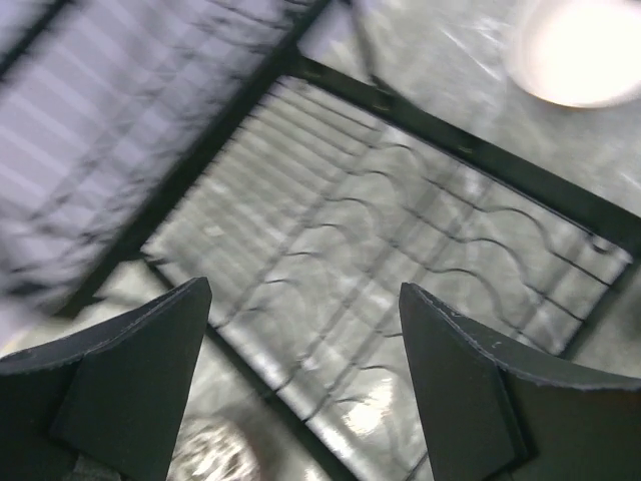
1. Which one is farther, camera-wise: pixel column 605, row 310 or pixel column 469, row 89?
Pixel column 469, row 89.
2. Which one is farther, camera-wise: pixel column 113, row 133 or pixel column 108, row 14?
Pixel column 113, row 133.
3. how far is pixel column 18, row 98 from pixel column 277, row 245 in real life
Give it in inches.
10.5 in.
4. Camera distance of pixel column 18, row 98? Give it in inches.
13.0 in.
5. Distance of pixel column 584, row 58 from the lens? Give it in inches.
13.5 in.
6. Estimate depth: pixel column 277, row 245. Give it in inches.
17.0 in.
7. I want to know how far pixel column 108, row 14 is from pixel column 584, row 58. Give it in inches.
16.4 in.
